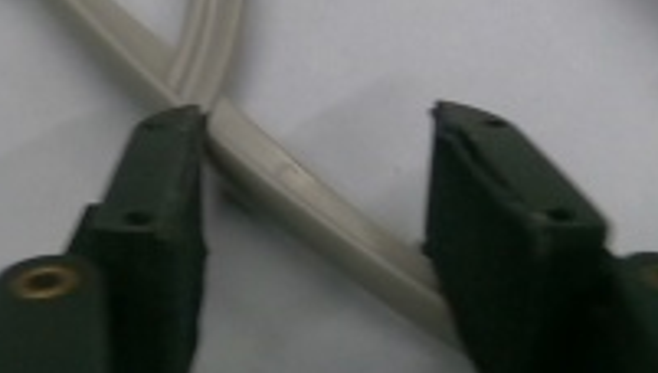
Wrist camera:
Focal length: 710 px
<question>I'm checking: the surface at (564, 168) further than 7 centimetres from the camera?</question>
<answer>Yep.</answer>
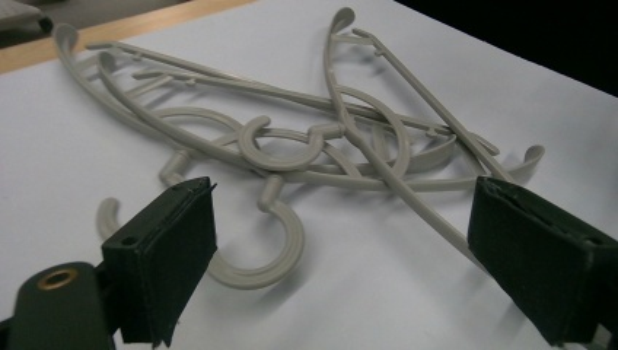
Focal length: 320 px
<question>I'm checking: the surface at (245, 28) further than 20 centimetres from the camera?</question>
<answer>Yep.</answer>
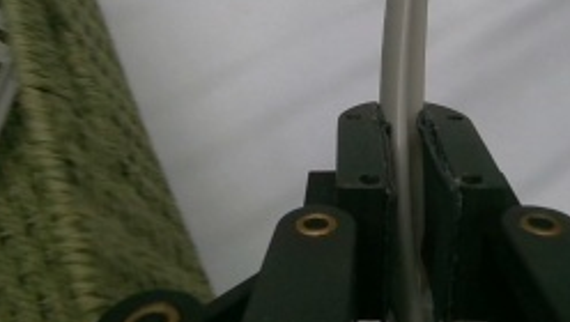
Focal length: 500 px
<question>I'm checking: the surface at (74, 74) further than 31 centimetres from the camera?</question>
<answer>Nope.</answer>
